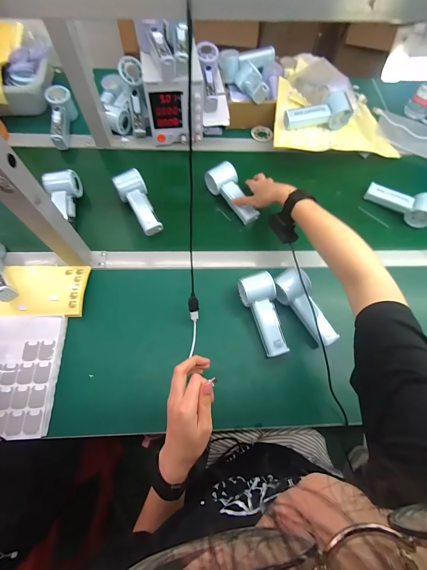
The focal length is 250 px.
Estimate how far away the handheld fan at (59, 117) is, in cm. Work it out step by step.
Endpoints: (58, 84), (67, 150)
Real size: about 16.6 cm
Size in pixels = sqrt((67 - 58)^2 + (150 - 84)^2) = 67 px
Distance from the camera = focal length * real size / size in pixels = 250 * 16.6 / 67 = 61.9 cm
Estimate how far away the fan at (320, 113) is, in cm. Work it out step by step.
Endpoints: (285, 128), (350, 102)
Real size: about 16.8 cm
Size in pixels = sqrt((350 - 285)^2 + (128 - 102)^2) = 70 px
Distance from the camera = focal length * real size / size in pixels = 250 * 16.8 / 70 = 60.0 cm
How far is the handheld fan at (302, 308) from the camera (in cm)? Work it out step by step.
Endpoints: (285, 269), (326, 346)
Real size: about 16.2 cm
Size in pixels = sqrt((326 - 285)^2 + (346 - 269)^2) = 87 px
Distance from the camera = focal length * real size / size in pixels = 250 * 16.2 / 87 = 46.6 cm
